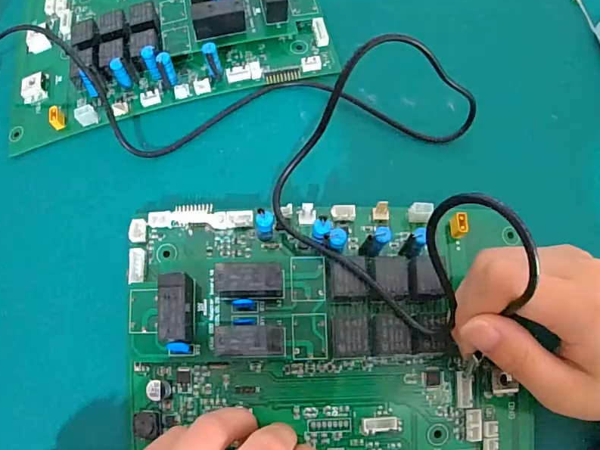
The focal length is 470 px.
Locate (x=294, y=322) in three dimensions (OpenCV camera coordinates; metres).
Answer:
(-0.003, 0.044, 0.209)

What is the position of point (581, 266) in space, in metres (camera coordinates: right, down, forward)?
(0.111, 0.012, 0.160)

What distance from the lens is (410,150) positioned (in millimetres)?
250

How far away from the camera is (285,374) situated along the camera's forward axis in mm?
209

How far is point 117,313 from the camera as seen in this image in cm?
21.8

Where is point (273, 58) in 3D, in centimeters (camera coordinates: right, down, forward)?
(-1.5, -9.8, 25.9)

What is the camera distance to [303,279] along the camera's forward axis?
0.706ft

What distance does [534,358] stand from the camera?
156 millimetres

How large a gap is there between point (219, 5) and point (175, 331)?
17.3 cm

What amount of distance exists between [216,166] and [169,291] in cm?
8.0

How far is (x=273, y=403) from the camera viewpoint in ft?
0.671

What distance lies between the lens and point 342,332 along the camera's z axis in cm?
20.0

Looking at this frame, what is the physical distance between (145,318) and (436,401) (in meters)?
0.145

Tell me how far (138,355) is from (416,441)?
13.9 centimetres

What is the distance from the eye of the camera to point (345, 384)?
0.681 ft

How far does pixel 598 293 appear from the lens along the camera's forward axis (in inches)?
5.88

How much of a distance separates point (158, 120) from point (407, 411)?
0.202 meters
